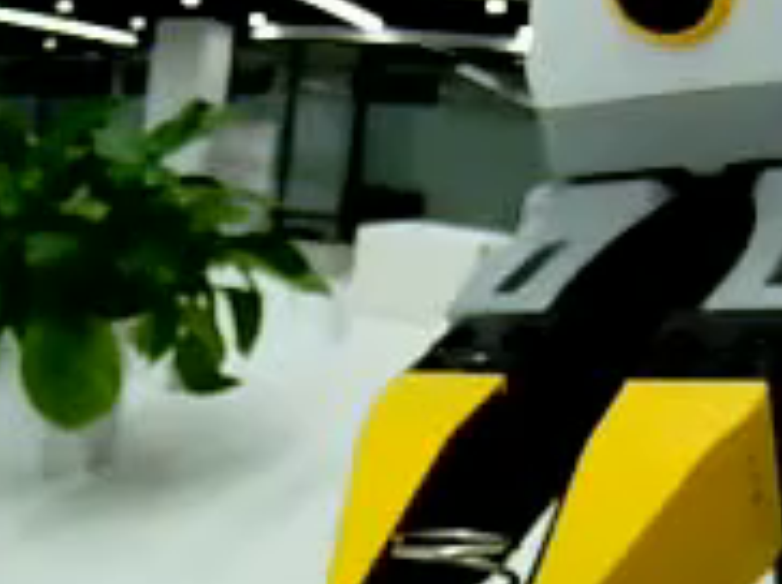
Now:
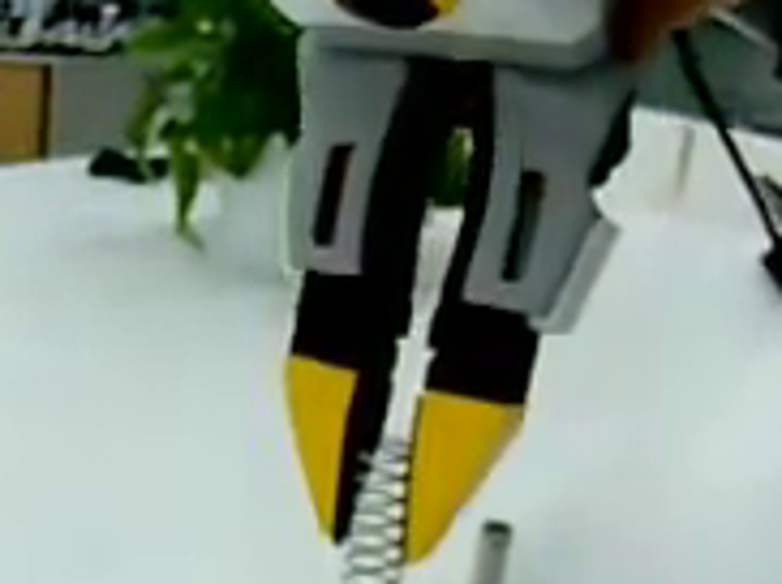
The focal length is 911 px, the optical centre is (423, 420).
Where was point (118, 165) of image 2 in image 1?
out of view
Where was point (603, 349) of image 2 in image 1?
hidden
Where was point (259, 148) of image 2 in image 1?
out of view
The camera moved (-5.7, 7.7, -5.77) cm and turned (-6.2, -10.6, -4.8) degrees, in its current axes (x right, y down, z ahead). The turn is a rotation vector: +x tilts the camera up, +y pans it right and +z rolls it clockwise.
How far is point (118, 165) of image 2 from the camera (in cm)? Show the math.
In image 1: out of view, so can't triangulate
Depth by eye ≈ 113.7 cm
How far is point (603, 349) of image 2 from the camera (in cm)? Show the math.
In image 1: hidden, so can't triangulate
Depth by eye ≈ 71.3 cm
